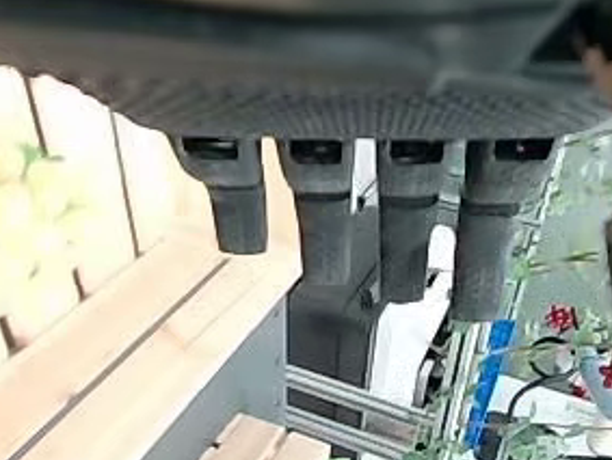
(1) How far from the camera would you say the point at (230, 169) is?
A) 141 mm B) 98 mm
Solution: A) 141 mm
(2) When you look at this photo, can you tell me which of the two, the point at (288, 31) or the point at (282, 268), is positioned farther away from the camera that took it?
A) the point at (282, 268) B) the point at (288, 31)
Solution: A) the point at (282, 268)
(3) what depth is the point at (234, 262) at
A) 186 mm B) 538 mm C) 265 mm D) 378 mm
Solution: B) 538 mm
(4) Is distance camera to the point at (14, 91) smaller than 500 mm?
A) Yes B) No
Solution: A) Yes
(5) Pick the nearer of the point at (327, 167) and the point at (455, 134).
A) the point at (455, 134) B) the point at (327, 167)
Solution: A) the point at (455, 134)
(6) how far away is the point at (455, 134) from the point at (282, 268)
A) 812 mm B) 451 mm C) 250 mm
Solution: B) 451 mm
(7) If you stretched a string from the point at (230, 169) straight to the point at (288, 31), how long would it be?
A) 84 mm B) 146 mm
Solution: A) 84 mm
